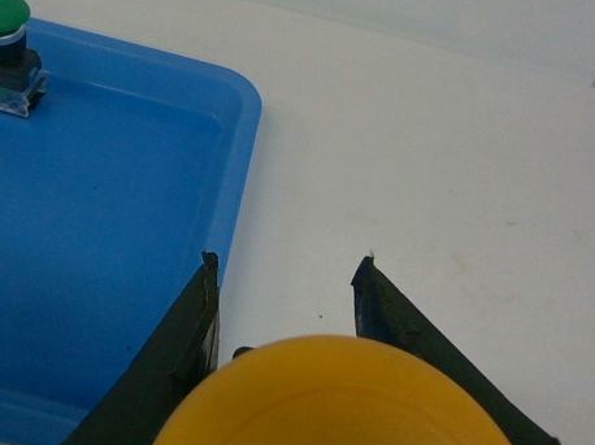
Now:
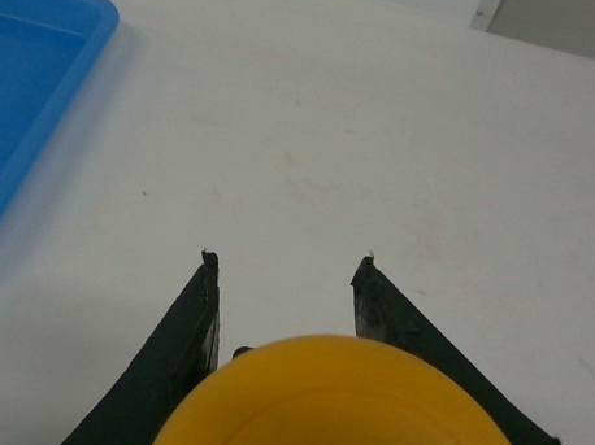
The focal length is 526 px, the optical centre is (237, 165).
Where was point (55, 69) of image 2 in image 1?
[192, 159]
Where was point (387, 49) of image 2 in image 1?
[522, 117]
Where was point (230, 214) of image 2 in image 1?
hidden
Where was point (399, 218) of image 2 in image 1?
[590, 335]
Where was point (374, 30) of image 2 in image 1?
[503, 93]
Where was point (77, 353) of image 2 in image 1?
out of view
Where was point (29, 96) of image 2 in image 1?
[172, 196]
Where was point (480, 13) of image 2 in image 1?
out of view
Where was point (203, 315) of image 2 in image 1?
on the gripper
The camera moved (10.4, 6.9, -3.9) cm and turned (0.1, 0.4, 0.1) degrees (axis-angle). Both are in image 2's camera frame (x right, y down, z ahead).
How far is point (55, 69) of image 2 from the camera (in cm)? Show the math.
In image 1: (192, 159)
Lens distortion: small
With the camera's turn undone = (192, 159) rotated by (-0.1, -0.4, -0.1) degrees = (188, 160)
Parallax in x = 188 - 55 = 133 px
Pixels from centre = 188 - 237 = -49 px
Depth = (focal length · move right - pixels from centre · move ahead) / parallax = (526 · 10.4 - (-49) · (-3.9)) / 133 = (5470.4 - 191.1) / 133 = 5279.3 / 133 = 39.7 cm
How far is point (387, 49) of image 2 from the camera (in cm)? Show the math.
In image 1: (522, 117)
Lens distortion: small
With the camera's turn undone = (522, 117) rotated by (-0.1, -0.4, -0.1) degrees = (517, 118)
Parallax in x = 517 - 387 = 130 px
Pixels from centre = 517 - 237 = 280 px
Depth = (focal length · move right - pixels from centre · move ahead) / parallax = (526 · 10.4 - 280 · (-3.9)) / 130 = (5470.4 - (-1092)) / 130 = 6562.4 / 130 = 50.5 cm
